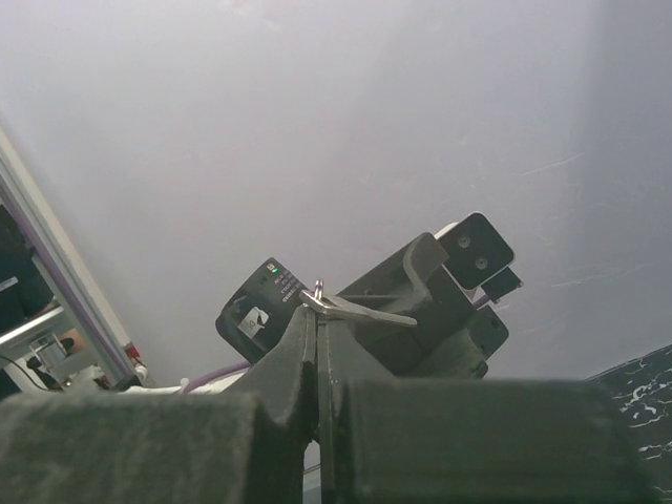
**distance camera point x=132, y=196**
~66.4 centimeters

**Where along the depth axis is point x=97, y=202, counting from the camera?**
~66.3 centimeters

**Could you check which is nearer to the camera, point x=629, y=248 or point x=505, y=286?**
point x=505, y=286

